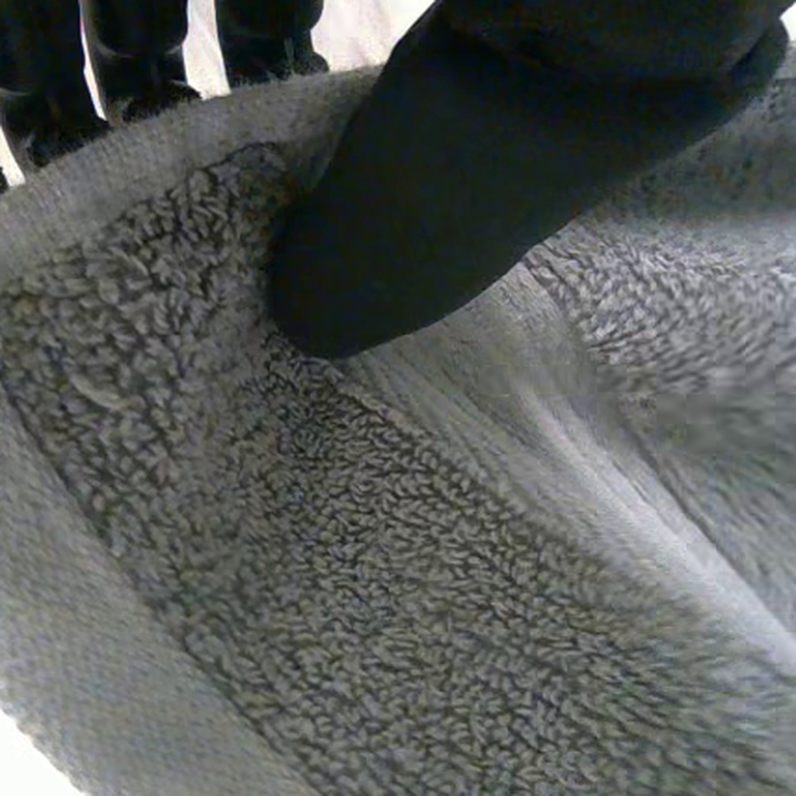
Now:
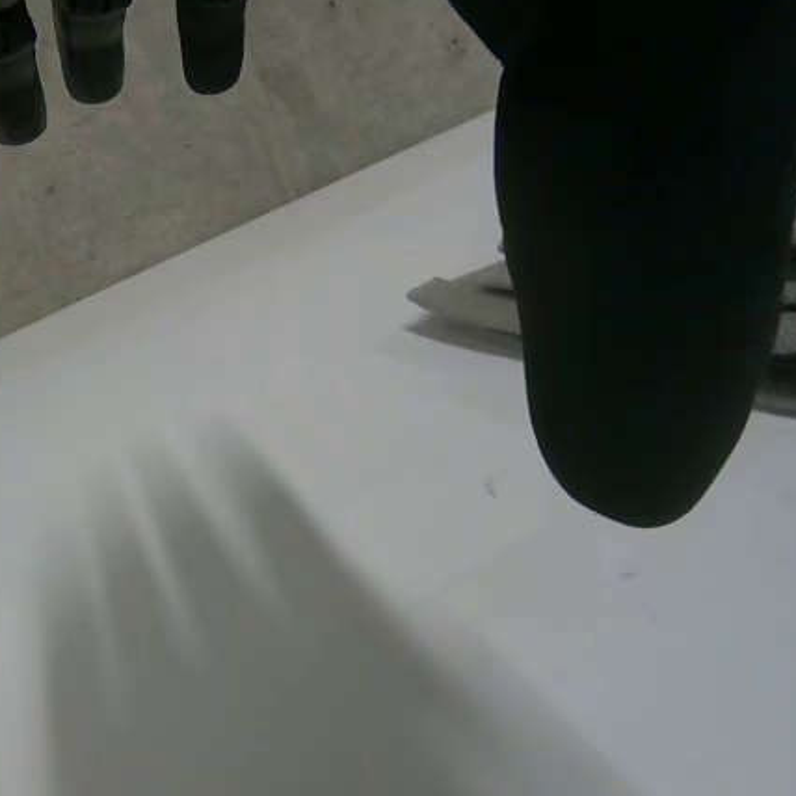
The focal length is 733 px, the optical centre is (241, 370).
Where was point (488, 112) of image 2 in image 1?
hidden
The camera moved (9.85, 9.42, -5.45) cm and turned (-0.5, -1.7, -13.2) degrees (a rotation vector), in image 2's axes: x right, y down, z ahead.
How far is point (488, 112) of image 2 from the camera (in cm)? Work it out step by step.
Same point in image 1: hidden, so can't triangulate
Depth ~ 73.8 cm
